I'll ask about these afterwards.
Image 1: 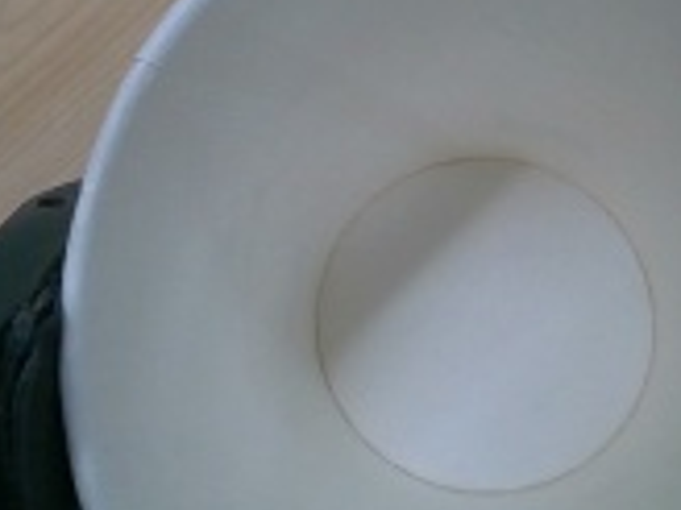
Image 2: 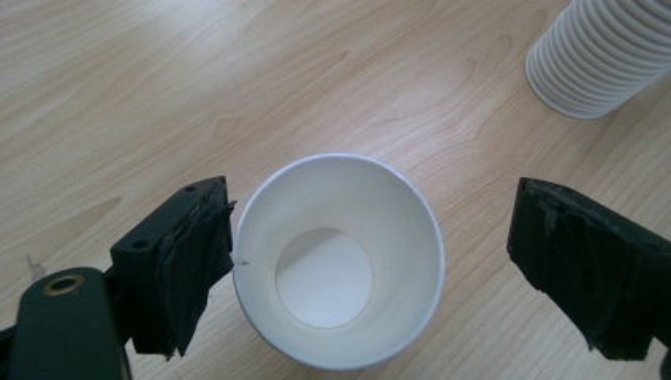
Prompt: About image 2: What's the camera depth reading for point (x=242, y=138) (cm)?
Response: Measured from the camera, point (x=242, y=138) is 21.5 cm away.

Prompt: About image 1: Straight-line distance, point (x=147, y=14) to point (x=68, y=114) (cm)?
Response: A straight line from point (x=147, y=14) to point (x=68, y=114) would be 2.6 cm long.

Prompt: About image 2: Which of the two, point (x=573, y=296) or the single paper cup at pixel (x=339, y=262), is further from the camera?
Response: Between point (x=573, y=296) and the single paper cup at pixel (x=339, y=262), the greater distance from the camera belongs to the single paper cup at pixel (x=339, y=262).

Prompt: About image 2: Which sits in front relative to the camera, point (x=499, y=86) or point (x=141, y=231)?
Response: For point (x=499, y=86) versus point (x=141, y=231), closer to the camera is point (x=141, y=231).

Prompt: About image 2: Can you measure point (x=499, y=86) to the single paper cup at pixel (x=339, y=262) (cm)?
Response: The direct distance between point (x=499, y=86) and the single paper cup at pixel (x=339, y=262) works out to 17.3 cm.

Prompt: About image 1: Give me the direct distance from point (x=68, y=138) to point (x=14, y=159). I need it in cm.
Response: Measured point to point, point (x=68, y=138) and point (x=14, y=159) are 1.1 cm apart.

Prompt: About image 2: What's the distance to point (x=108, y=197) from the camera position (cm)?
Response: Looking through the camera, point (x=108, y=197) is about 19.4 cm away.

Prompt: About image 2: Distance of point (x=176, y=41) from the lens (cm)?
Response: The estimated depth of point (x=176, y=41) from the camera is 23.6 cm.

